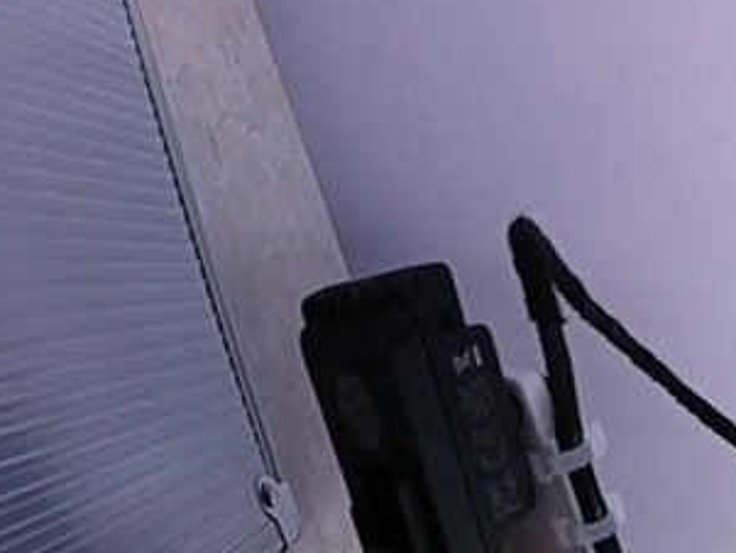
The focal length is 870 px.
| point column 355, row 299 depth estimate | 6 inches |
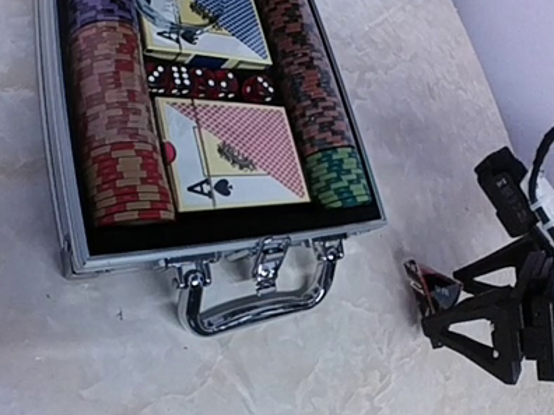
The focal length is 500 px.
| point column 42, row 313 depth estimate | 8 inches |
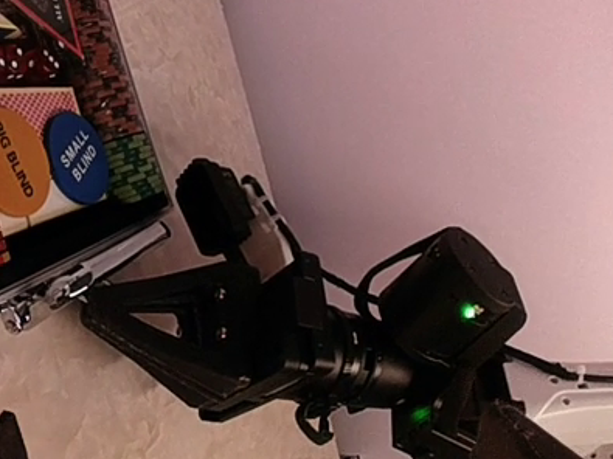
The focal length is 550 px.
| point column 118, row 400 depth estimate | 11 inches |
